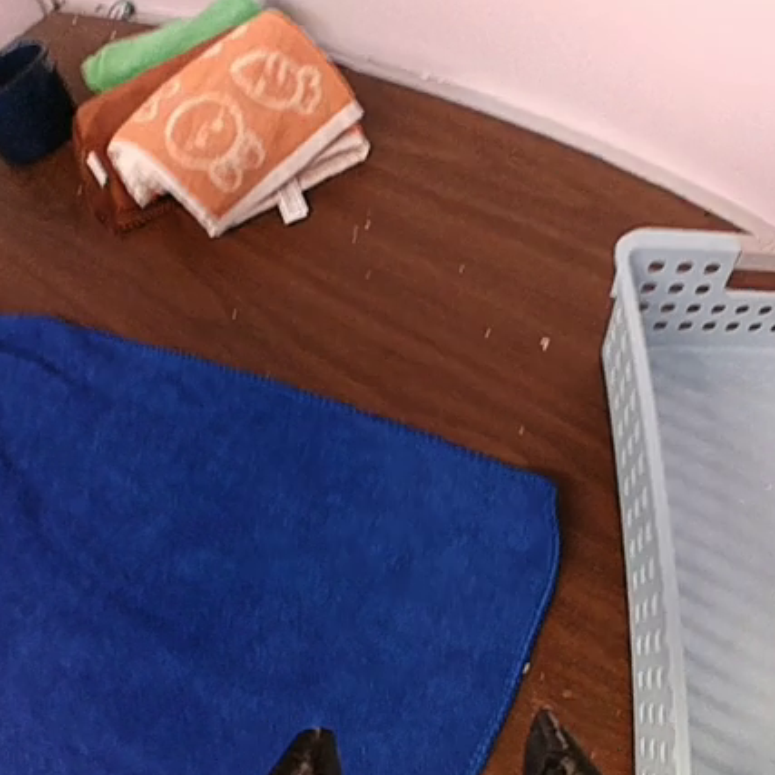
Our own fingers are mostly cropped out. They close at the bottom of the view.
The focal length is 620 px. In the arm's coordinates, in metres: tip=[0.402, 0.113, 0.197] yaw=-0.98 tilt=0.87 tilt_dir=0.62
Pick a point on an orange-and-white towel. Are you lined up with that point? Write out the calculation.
Orange-and-white towel: at (255, 122)
Where the gripper would land if it went straight down: (446, 726)
Gap right in the picture ~ -0.106 m
Gap up in the picture ~ 0.324 m
Picture right, in the arm's axes = (cos(yaw), sin(yaw)) = (cos(-0.98), sin(-0.98)) = (0.557, -0.830)
Picture up, in the arm's axes = (-sin(yaw), cos(yaw)) = (0.830, 0.557)
Move = gap right * picture right + gap up * picture up = -0.106 * (0.557, -0.830) + 0.324 * (0.830, 0.557) = (0.210, 0.268) m
Goal = tip + move = (0.402, 0.113) + (0.210, 0.268) = (0.612, 0.381) m
Length of the move = sqrt(0.210**2 + 0.268**2) = 0.340 m
Lined up (within 0.02 m)? 0.340 >= 0.02, so no
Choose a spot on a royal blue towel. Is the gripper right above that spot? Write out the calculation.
Royal blue towel: at (133, 563)
Where the gripper would land if it went straight down: (446, 726)
Gap right in the picture ~ -0.161 m
Gap up in the picture ~ 0.076 m
Picture right, in the arm's axes = (cos(yaw), sin(yaw)) = (cos(-0.98), sin(-0.98)) = (0.557, -0.830)
Picture up, in the arm's axes = (-sin(yaw), cos(yaw)) = (0.830, 0.557)
Move = gap right * picture right + gap up * picture up = -0.161 * (0.557, -0.830) + 0.076 * (0.830, 0.557) = (-0.027, 0.176) m
Goal = tip + move = (0.402, 0.113) + (-0.027, 0.176) = (0.375, 0.289) m
Length of the move = sqrt((-0.027)**2 + 0.176**2) = 0.178 m
Lined up (within 0.02 m)? 0.178 >= 0.02, so no
